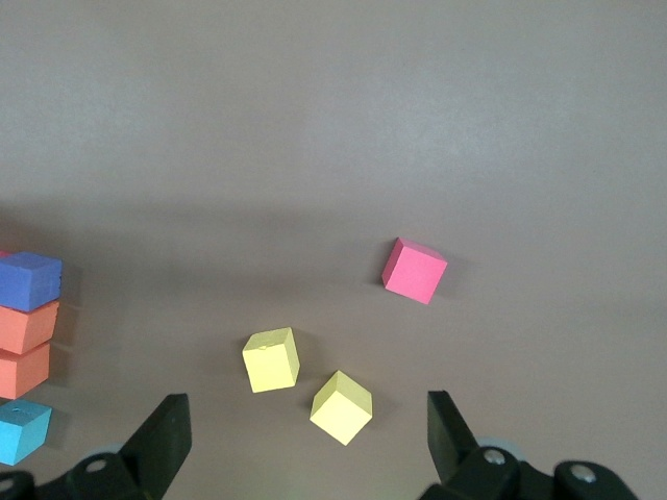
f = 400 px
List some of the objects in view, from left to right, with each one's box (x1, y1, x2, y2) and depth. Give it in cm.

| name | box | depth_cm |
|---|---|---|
| blue cube | [0, 252, 63, 312] | 52.8 |
| blue cube | [0, 399, 52, 466] | 58.2 |
| orange cube | [0, 301, 59, 354] | 54.9 |
| orange cube | [0, 342, 50, 399] | 55.8 |
| yellow cube | [243, 327, 300, 393] | 53.4 |
| yellow cube | [311, 371, 372, 445] | 54.4 |
| pink cube | [382, 238, 447, 304] | 49.8 |

